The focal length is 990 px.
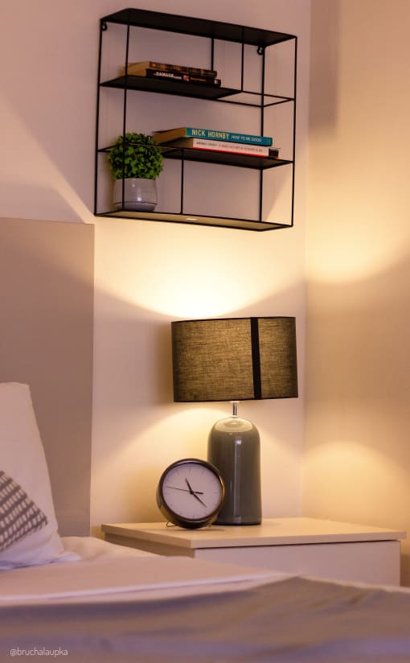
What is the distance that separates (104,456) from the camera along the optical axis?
3020 millimetres

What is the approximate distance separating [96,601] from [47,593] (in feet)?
0.43

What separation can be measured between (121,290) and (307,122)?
0.92 metres

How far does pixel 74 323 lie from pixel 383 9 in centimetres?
138

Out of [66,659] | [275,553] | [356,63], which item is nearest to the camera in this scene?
[66,659]

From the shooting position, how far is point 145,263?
3.12 metres

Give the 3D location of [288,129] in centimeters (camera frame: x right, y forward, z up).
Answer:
(28, 339, 69)

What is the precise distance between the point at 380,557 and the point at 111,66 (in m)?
1.68

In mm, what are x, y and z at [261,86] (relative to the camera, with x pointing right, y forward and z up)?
(189, 3316, 818)

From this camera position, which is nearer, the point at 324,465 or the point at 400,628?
the point at 400,628

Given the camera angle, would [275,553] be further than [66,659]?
Yes

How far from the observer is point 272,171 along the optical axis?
3.37 metres

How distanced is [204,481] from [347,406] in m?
0.62

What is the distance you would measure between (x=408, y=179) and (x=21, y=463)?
4.92 feet

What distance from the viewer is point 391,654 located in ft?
4.36

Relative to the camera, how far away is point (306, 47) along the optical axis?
135 inches

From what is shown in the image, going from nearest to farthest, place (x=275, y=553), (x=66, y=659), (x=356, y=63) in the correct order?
(x=66, y=659) → (x=275, y=553) → (x=356, y=63)

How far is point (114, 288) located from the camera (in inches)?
121

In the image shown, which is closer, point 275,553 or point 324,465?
point 275,553

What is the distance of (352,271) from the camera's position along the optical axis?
3221mm

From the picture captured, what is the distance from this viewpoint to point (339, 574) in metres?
2.77

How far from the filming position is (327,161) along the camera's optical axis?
3.34 meters

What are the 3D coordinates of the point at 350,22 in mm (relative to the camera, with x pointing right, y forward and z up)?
(477, 3260, 1013)
